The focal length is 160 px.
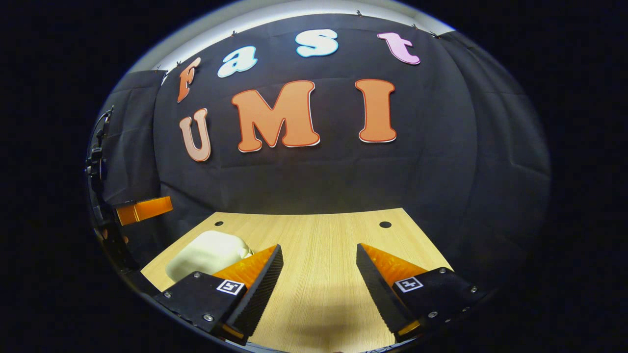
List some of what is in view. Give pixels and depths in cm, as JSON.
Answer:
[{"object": "light wooden table", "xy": [324, 245], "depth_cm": 54.2}]

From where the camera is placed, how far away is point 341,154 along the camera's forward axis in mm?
649

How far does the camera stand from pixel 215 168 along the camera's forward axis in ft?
2.43

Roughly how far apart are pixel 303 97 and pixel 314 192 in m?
0.48

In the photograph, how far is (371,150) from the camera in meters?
0.63

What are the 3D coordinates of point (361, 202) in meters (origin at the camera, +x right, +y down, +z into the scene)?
(0.226, 0.118, 0.742)

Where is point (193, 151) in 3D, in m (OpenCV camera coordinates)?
(-0.695, -0.196, 0.703)

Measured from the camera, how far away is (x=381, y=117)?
0.56 m

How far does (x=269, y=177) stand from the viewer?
28.78 inches

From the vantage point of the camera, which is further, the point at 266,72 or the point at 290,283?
the point at 266,72

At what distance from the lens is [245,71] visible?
1.668 ft

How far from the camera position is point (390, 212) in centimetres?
71.4

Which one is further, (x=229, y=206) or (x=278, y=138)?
(x=229, y=206)

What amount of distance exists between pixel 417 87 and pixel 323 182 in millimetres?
678

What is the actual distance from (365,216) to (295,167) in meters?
0.42

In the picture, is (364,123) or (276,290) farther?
(364,123)

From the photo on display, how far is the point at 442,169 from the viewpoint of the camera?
599 mm

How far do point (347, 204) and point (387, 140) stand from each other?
1.269 feet
